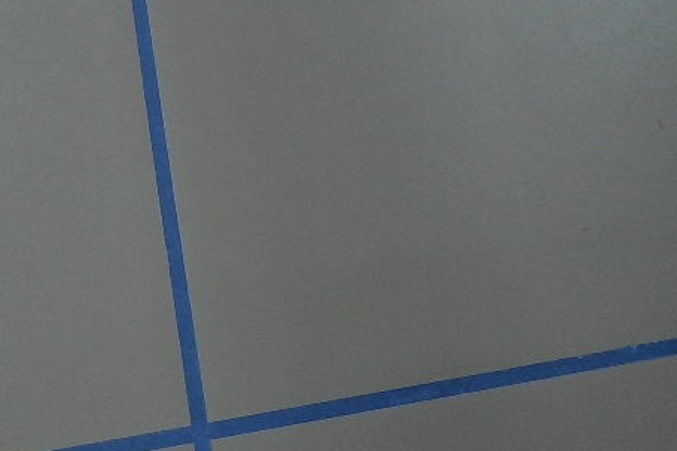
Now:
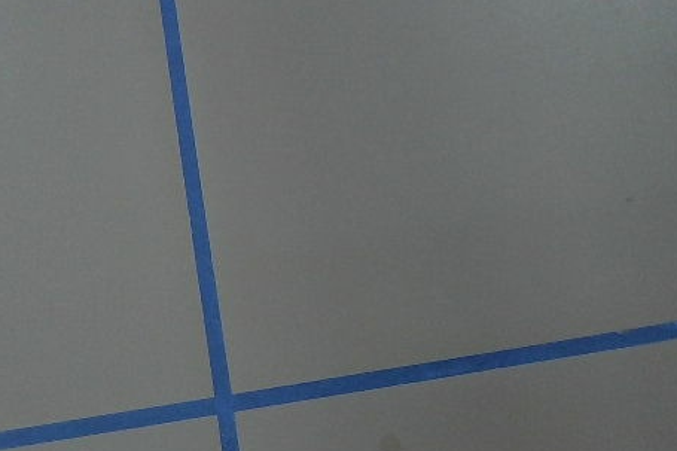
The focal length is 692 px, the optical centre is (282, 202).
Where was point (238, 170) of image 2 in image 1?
[213, 205]
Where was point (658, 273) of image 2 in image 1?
[616, 299]
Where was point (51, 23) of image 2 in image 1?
[33, 67]
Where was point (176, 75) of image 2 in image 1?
[153, 115]
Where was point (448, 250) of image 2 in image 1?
[415, 280]
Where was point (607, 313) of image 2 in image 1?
[568, 338]
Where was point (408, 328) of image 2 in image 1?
[377, 355]
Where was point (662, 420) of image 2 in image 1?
[623, 442]
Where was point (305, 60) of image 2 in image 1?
[276, 99]
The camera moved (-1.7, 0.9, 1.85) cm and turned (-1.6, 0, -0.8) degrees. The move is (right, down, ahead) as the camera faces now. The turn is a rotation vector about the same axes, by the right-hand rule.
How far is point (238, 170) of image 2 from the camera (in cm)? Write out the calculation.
Match in image 1: (213, 205)
Lens distortion: small
Without the rotation = (213, 205) rotated by (1.6, 0, 0.8) degrees = (213, 185)
Parallax in x = 213 - 238 = -25 px
Pixels from centre = 213 - 282 = -69 px
Depth = (focal length * move right - pixels from centre * move ahead) / parallax = (692 * (-1.7) - (-69) * 1.85) / (-25) = (-1176.4 - (-127.65)) / (-25) = -1048.75 / (-25) = 42.0 cm
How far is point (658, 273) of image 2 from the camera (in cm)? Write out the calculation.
Match in image 1: (616, 299)
Lens distortion: small
Without the rotation = (616, 299) rotated by (1.6, 0, 0.8) degrees = (614, 284)
Parallax in x = 614 - 658 = -44 px
Pixels from centre = 614 - 282 = 332 px
Depth = (focal length * move right - pixels from centre * move ahead) / parallax = (692 * (-1.7) - 332 * 1.85) / (-44) = (-1176.4 - 614.2) / (-44) = -1790.6 / (-44) = 40.7 cm
